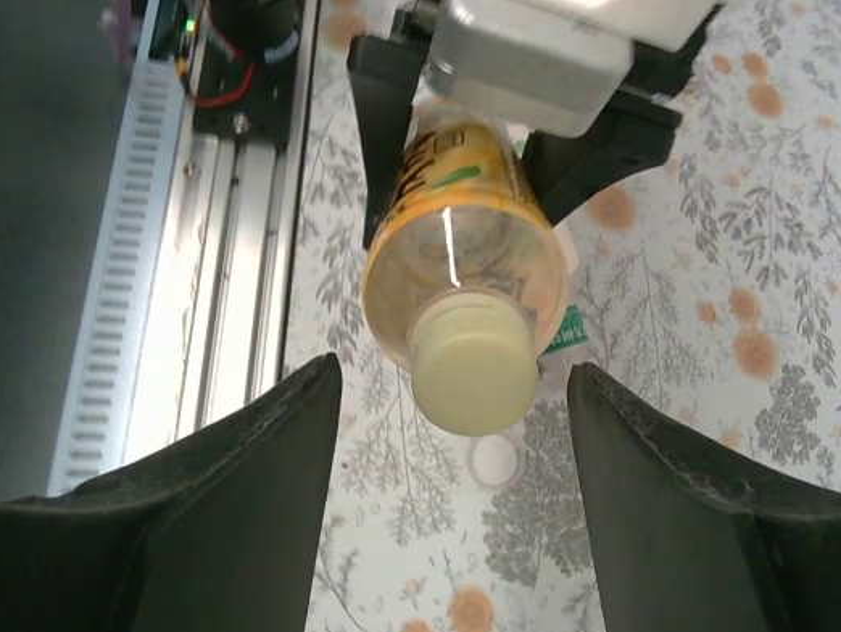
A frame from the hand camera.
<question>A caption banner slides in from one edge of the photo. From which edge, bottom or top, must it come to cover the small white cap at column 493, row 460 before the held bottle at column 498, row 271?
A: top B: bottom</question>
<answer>B: bottom</answer>
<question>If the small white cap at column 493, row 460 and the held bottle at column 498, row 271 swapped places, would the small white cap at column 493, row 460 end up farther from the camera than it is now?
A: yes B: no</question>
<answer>B: no</answer>
